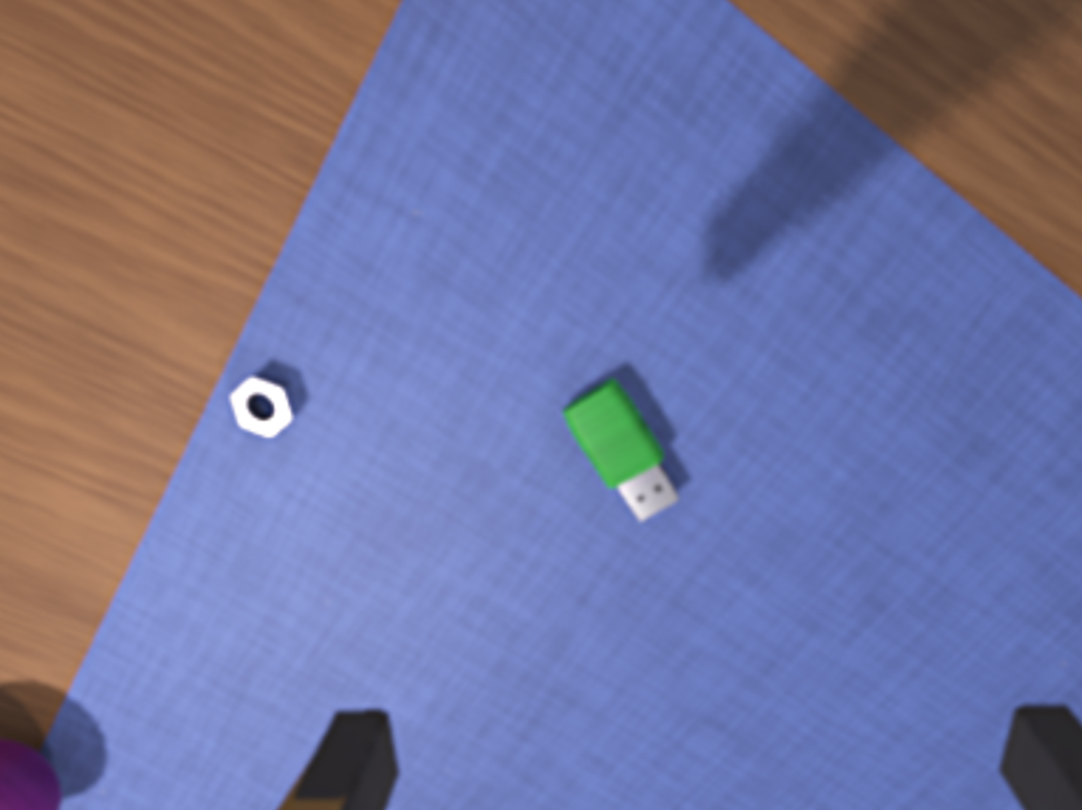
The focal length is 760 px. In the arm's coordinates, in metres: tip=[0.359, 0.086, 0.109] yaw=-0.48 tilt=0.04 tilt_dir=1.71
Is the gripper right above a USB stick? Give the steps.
USB stick: at (622, 447)
Going straight down, the gripper lands at: (672, 489)
Offset right in the image ≈ -0.013 m
Offset up in the image ≈ 0.011 m
Image right, in the arm's axes = (cos(yaw), sin(yaw)) = (cos(-0.48), sin(-0.48)) = (0.887, -0.462)
Image up, in the arm's axes = (-sin(yaw), cos(yaw)) = (0.462, 0.887)
Move = offset right * image right + offset up * image up = -0.013 * (0.887, -0.462) + 0.011 * (0.462, 0.887) = (-0.006, 0.016) m
Target = tip + move = (0.359, 0.086) + (-0.006, 0.016) = (0.353, 0.102) m
Distance to move = sqrt((-0.006)^2 + 0.016^2) = 0.017 m
Lined up (within 0.02 m)? 0.017 < 0.02, so yes
